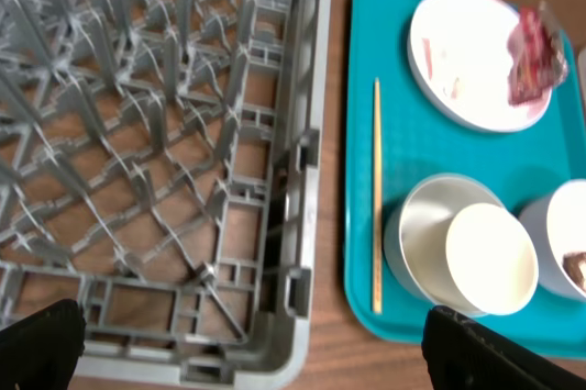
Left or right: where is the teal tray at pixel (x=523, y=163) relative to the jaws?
right

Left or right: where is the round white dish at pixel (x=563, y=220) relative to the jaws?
right

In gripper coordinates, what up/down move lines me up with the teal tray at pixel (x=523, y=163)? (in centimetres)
down by 7.4 centimetres

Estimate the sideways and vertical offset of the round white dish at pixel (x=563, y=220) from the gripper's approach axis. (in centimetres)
right by 32.4 centimetres, then down by 11.7 centimetres

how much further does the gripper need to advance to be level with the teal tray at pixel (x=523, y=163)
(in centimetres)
~30.8 centimetres

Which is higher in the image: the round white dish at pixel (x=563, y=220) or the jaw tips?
the round white dish at pixel (x=563, y=220)

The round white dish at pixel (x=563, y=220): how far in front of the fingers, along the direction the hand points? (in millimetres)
~251 millimetres

